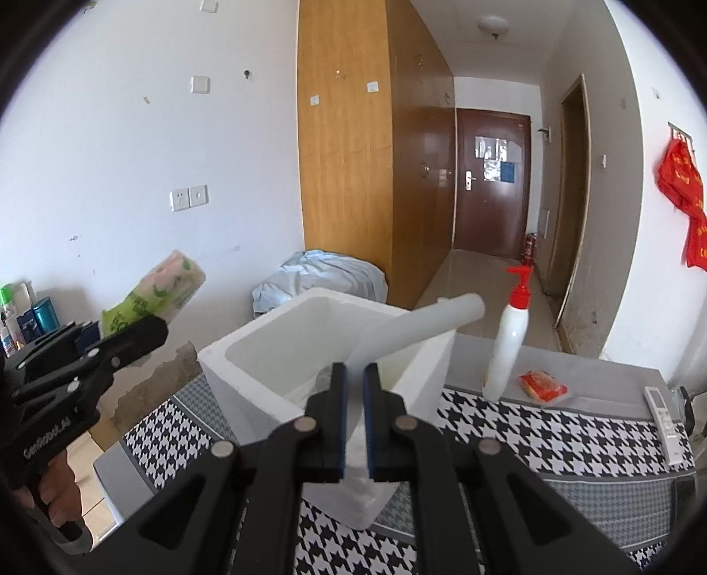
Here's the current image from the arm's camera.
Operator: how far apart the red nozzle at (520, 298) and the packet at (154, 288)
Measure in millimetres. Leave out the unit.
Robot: 362
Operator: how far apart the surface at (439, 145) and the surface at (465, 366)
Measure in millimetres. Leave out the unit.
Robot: 2387
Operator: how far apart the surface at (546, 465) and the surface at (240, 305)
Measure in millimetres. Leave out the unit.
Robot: 1380
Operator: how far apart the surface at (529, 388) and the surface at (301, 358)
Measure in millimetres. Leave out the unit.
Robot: 343
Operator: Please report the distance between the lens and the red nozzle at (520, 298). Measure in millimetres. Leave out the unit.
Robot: 295
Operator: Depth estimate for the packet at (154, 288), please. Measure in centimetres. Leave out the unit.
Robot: 11.7
